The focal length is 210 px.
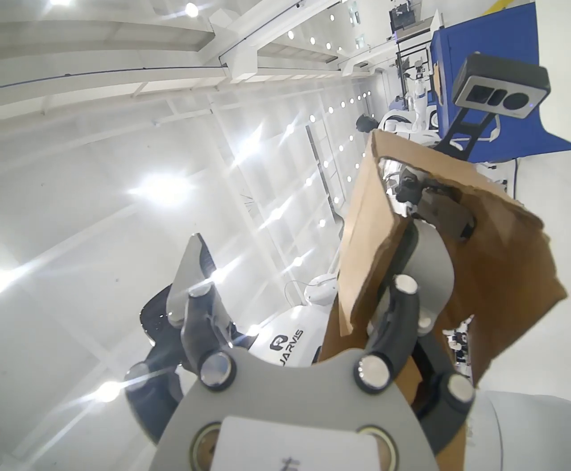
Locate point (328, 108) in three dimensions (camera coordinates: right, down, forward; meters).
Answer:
(1.150, -3.625, 6.667)

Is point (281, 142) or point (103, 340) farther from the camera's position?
point (281, 142)

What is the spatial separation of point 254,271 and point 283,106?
415.1 centimetres

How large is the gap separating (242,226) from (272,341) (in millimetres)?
4041

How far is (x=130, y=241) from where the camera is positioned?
3.027m

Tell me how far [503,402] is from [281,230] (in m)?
4.788

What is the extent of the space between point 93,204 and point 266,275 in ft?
10.604

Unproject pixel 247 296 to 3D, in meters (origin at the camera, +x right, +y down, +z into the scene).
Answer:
(-0.880, 1.477, 4.296)

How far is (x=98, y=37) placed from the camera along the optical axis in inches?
99.81

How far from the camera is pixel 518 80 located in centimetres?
15.5

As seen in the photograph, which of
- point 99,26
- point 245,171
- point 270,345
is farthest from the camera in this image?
point 245,171

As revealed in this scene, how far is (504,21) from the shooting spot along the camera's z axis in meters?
0.723

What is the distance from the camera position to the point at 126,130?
3046mm

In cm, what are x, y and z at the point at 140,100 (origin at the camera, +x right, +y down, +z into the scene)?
(-239.6, -195.1, 317.8)

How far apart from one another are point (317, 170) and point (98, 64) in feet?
16.530

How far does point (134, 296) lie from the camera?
9.896 feet

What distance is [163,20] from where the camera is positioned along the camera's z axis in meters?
3.010

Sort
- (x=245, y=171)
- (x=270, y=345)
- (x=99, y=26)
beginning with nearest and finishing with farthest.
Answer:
(x=270, y=345), (x=99, y=26), (x=245, y=171)

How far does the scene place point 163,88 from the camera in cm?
326.8

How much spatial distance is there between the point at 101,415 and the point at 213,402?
15.002ft

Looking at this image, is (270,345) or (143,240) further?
(143,240)

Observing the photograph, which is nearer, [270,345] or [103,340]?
[270,345]

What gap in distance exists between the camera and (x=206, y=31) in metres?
3.637
